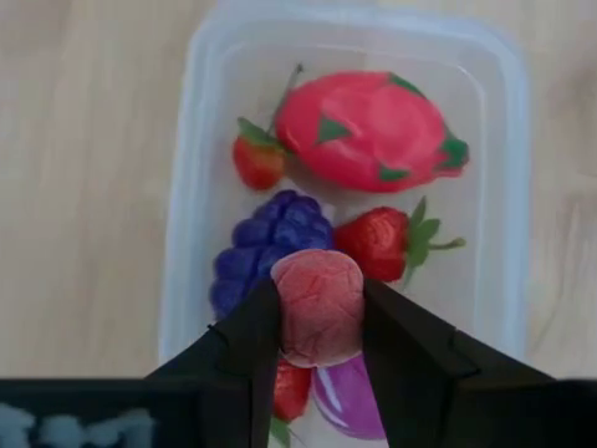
Distance of the pink dragon fruit at pixel [371, 130] from the lens? -> 6 in
Tell me the distance from the camera to the surface at [315, 289]. -> 4 in
The surface at [362, 149] is how far from the camera? -> 6 in
Which one is more distant from the lens: the surface at [136, 81] or the surface at [350, 390]? -> The surface at [136, 81]
I'm wondering how far the surface at [306, 360] is from the surface at [136, 81]. -> 6 in
Tell me the distance from the camera to the surface at [306, 360]. -> 4 in
How far off is the surface at [479, 309] from whoever took this picture? -> 8 in
camera to the surface at [106, 279] distance pls -> 7 in
